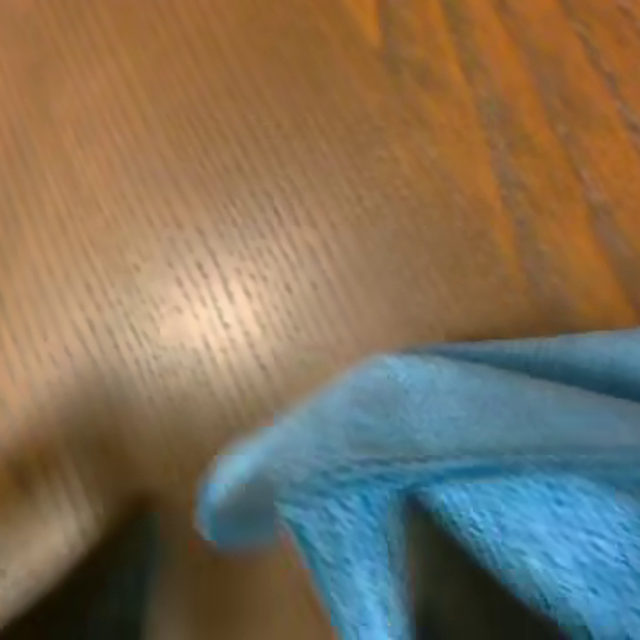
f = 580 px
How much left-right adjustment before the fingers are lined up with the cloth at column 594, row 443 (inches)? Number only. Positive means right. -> 3.1
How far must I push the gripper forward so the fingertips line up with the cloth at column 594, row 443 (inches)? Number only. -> 1.6
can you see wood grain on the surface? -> yes, you can
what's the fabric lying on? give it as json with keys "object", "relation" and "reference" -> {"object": "blue cloth", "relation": "on", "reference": "brown wooden surface"}
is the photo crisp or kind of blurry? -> kind of blurry
